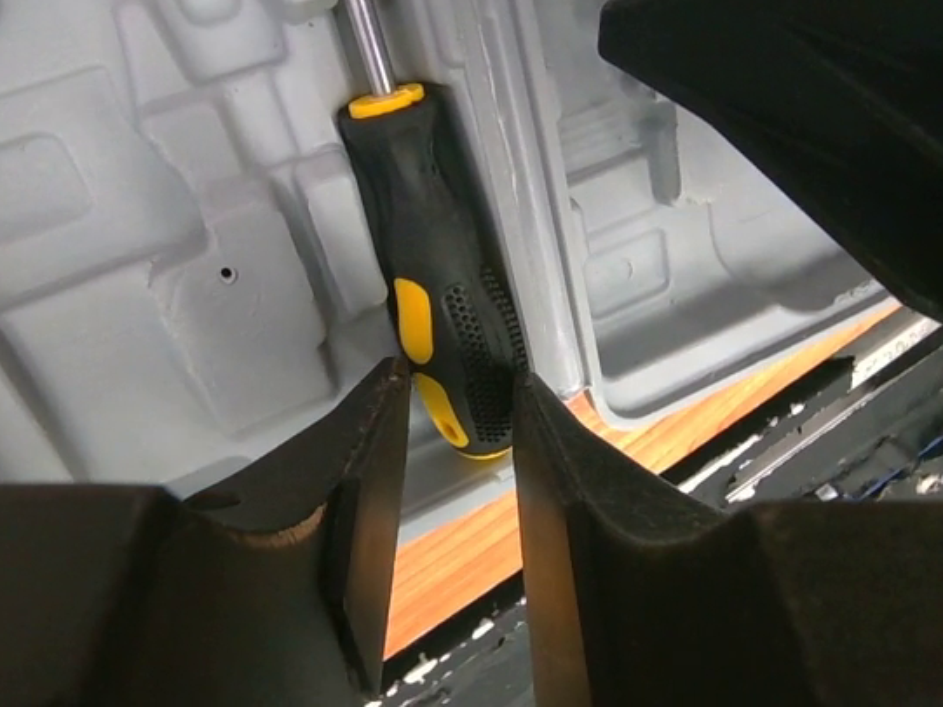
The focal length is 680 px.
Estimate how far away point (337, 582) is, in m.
0.07
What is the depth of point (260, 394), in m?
0.14
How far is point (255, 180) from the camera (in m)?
0.12
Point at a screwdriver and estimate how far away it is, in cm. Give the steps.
Position in the image: (455, 319)
Opposite edges: (356, 177), (463, 147)
Span in pixels = sqrt((463 - 356)**2 + (177 - 147)**2) = 111 px
Real span ~ 2.1 cm
Depth = focal length * real span / span in pixels = 680 * 2.1 / 111 = 12.9 cm
